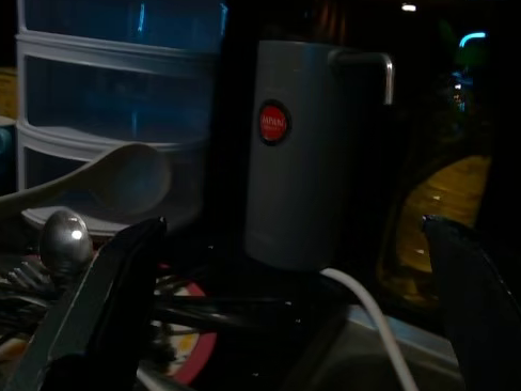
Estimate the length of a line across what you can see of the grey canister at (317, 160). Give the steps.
Actual size ≈ 23.5 cm
Edges: (308, 269), (327, 45)
Size in the image = √((327 - 308)² + (269 - 45)²) = 225 px
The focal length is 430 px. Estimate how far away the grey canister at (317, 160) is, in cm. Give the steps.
Depth = focal length · actual size / size in the image = 430 · 23.5 / 225 = 44.9 cm
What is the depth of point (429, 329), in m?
0.425
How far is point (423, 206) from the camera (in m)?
0.456
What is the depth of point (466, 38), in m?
0.445
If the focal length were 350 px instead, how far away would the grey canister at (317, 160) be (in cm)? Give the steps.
Depth = focal length · actual size / size in the image = 350 · 23.5 / 225 = 36.6 cm
